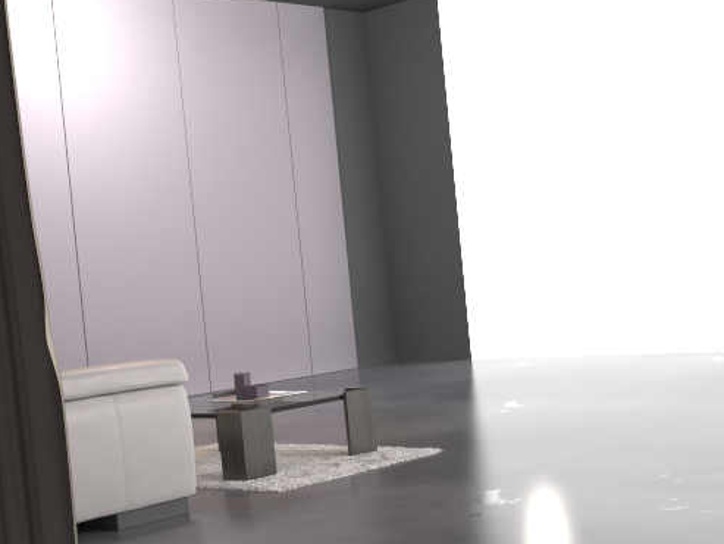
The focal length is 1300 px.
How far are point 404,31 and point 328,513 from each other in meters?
7.21

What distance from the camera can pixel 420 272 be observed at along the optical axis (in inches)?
430

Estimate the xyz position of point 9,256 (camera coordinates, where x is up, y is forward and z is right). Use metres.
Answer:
(0.02, 2.03, -0.53)

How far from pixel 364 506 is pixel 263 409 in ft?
3.14

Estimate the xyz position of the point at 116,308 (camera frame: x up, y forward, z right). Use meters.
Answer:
(-0.25, 9.33, -1.71)

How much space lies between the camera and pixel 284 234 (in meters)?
10.4

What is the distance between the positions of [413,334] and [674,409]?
5184 mm

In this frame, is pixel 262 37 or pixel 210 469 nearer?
pixel 210 469

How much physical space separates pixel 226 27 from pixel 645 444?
20.2 feet

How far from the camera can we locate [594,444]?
16.8ft

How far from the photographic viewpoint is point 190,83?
32.4 feet

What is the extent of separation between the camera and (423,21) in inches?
422

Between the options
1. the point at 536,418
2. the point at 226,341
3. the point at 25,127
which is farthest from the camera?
the point at 226,341

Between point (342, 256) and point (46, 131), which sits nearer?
point (46, 131)

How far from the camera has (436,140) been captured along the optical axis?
35.1 ft

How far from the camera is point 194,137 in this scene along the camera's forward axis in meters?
9.89

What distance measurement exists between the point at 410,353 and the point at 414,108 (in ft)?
6.79

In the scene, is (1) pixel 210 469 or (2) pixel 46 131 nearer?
(1) pixel 210 469

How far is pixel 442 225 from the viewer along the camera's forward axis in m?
10.7

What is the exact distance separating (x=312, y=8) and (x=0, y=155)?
8.97m

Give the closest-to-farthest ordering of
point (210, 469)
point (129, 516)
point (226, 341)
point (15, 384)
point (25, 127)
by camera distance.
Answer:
point (15, 384) → point (129, 516) → point (210, 469) → point (25, 127) → point (226, 341)

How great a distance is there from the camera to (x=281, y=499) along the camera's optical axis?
464 cm

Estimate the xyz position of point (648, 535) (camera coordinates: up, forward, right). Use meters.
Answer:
(-0.70, 3.38, 0.76)
